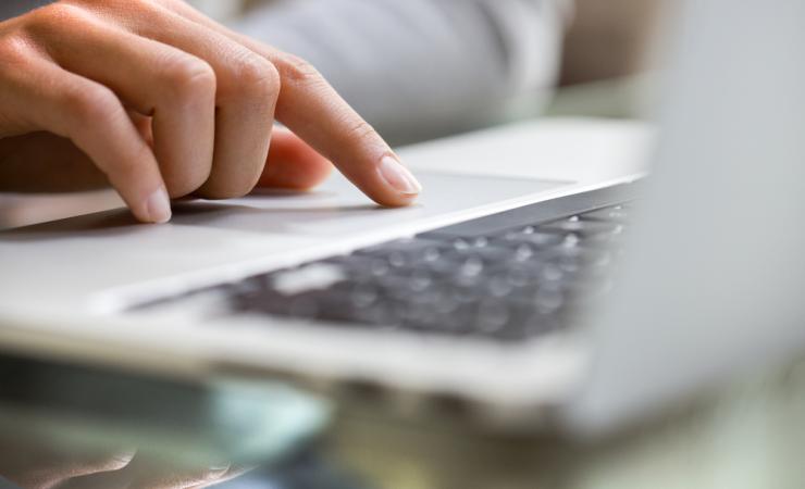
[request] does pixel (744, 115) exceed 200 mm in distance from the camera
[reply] Yes
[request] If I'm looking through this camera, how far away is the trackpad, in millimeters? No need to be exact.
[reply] It's roughly 466 mm from the lens.
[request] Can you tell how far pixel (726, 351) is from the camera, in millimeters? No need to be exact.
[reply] Looks like 299 mm.
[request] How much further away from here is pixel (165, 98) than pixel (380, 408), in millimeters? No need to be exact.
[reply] by 148 mm
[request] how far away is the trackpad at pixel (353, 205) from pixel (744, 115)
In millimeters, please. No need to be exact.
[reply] 186 mm or so.
